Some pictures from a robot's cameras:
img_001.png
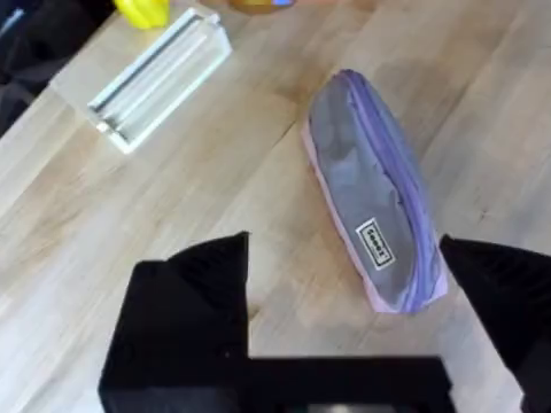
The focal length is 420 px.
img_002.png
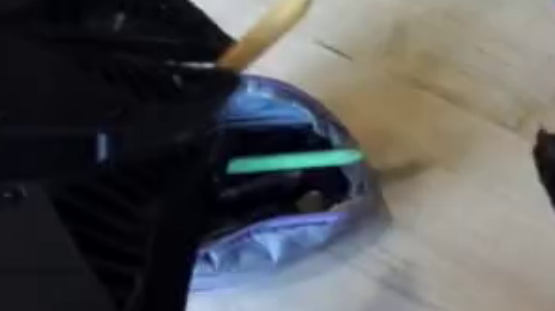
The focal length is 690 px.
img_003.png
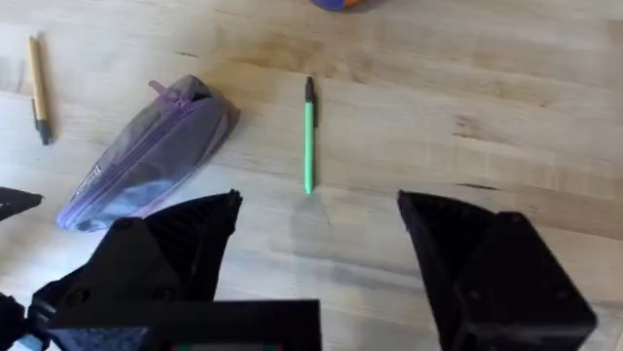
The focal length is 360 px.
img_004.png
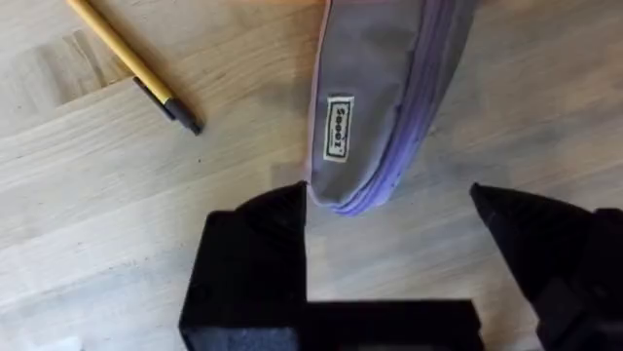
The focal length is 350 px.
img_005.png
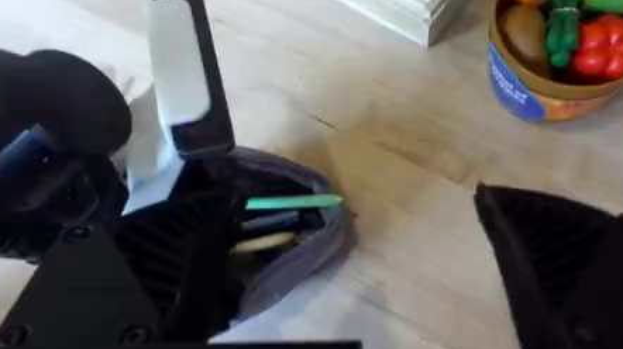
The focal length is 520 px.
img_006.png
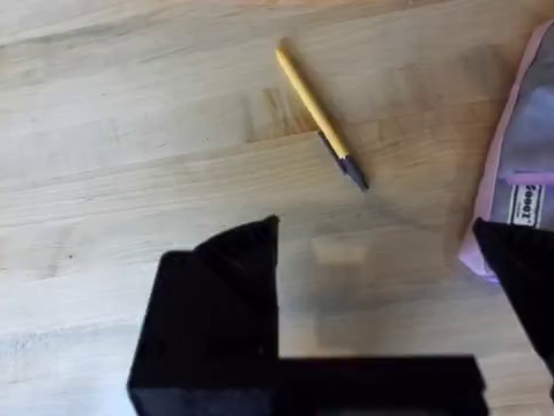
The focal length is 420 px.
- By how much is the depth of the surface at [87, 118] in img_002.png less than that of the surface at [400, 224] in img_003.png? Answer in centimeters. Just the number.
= 20.9
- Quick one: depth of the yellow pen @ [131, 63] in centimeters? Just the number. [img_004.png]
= 26.7
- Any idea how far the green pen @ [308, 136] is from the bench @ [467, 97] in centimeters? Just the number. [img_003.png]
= 20.5
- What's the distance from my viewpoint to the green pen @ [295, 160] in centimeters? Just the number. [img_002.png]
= 42.7
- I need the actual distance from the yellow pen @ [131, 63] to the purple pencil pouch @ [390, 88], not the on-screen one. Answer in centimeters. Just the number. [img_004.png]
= 19.8
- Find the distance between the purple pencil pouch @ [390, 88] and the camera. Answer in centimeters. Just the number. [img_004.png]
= 18.9
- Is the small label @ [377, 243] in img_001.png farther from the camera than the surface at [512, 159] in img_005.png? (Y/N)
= N
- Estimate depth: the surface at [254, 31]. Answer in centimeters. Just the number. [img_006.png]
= 38.6
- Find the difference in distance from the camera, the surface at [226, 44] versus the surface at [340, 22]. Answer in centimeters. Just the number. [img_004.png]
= 5.0
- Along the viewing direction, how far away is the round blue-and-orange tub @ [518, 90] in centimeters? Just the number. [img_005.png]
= 43.4
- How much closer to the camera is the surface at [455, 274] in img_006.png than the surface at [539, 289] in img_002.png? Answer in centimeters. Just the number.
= 9.2
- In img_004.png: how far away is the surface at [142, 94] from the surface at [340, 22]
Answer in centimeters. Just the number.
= 16.4
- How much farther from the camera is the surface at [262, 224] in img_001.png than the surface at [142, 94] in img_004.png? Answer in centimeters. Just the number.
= 14.1
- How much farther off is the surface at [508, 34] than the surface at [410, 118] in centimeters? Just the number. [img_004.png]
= 8.0
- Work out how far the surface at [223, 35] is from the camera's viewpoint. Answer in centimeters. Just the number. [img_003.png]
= 46.5
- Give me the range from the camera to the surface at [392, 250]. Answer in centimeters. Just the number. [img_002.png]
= 46.9
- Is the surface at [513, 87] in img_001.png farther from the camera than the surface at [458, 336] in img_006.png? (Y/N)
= Y
